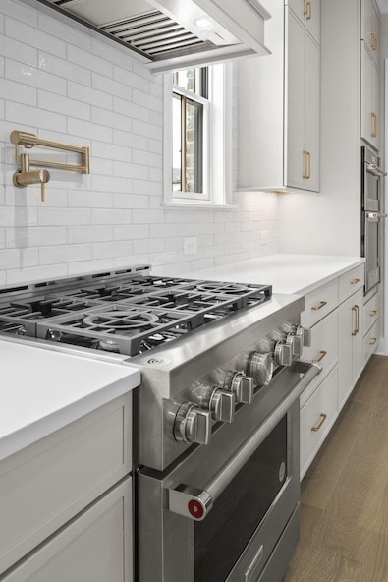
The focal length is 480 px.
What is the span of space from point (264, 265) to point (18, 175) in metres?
1.66

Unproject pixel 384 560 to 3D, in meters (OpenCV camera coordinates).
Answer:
(0.68, 0.95, 1.83)

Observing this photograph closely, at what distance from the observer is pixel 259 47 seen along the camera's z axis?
1.70 metres

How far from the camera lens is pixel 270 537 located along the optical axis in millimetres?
1516

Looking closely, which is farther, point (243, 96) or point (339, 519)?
point (243, 96)

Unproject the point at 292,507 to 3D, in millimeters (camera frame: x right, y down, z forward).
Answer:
(332, 724, 1714)

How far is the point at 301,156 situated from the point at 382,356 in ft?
7.02

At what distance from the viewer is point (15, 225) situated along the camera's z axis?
1.40 metres

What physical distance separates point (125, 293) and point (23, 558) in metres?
0.96

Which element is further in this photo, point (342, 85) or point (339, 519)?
point (342, 85)

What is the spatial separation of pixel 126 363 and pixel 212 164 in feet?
6.43

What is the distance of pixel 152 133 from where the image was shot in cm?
198

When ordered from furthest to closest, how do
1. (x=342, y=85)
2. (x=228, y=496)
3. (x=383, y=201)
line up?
(x=383, y=201) > (x=342, y=85) > (x=228, y=496)

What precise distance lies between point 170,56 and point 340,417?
7.46 ft

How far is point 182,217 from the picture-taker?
2253 mm

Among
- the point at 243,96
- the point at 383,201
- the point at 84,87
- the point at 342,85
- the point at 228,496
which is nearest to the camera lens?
the point at 228,496

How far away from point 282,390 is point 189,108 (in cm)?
168

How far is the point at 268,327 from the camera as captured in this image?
1.36 metres

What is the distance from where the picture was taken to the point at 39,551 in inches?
28.7

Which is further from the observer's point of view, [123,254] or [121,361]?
[123,254]

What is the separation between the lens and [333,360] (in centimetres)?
251

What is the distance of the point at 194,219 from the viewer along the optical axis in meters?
2.37

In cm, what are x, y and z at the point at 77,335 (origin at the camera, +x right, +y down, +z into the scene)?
(-25, 9, 102)
